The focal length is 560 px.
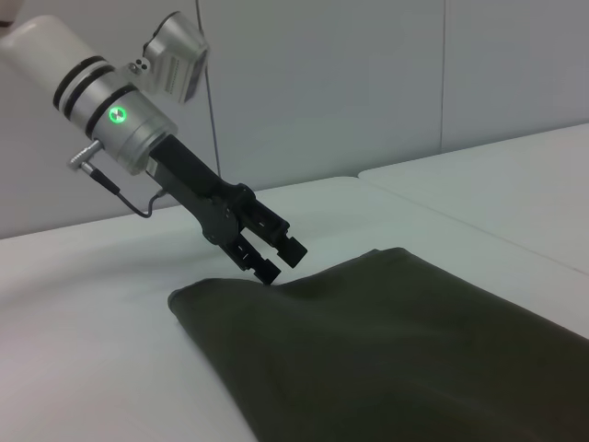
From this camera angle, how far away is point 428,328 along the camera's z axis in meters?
0.418

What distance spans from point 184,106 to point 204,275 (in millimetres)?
287

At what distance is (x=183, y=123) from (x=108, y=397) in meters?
0.447

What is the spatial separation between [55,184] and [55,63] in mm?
293

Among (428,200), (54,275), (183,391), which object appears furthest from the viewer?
(428,200)

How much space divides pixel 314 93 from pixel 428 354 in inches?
20.37

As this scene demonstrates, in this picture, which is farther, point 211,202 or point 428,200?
point 428,200

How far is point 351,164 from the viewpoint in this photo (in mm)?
884

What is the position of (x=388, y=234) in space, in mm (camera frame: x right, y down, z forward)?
(100, 13, 622)

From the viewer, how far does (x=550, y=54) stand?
97.9 cm

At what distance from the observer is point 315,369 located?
0.378 meters

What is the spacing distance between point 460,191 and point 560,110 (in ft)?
1.383

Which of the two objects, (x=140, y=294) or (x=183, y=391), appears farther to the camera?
(x=140, y=294)

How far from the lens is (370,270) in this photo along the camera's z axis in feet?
1.717

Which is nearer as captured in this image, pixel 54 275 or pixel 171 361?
pixel 171 361

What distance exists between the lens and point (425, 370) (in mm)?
371

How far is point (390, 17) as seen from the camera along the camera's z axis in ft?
2.719

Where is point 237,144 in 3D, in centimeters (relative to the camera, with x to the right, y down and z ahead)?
(-8.8, -11.2, 79.3)

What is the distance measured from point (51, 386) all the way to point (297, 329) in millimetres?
181

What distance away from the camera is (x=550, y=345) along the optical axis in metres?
0.392

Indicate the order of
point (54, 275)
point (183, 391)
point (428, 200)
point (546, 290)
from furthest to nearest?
1. point (428, 200)
2. point (54, 275)
3. point (546, 290)
4. point (183, 391)

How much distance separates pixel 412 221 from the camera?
0.658 meters

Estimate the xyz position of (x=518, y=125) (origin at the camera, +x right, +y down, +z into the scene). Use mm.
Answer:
(392, -174, 1008)
